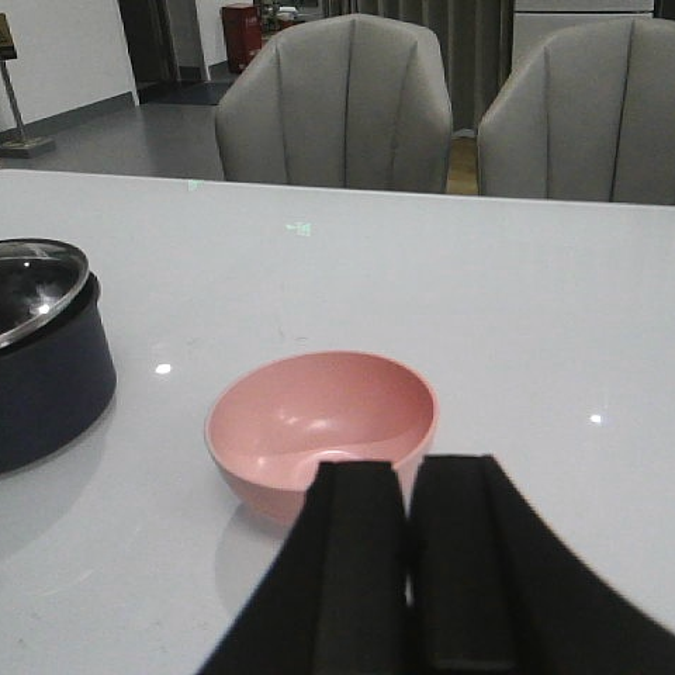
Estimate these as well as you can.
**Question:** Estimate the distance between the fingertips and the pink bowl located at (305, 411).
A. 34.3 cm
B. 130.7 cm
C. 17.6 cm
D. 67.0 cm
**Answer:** A

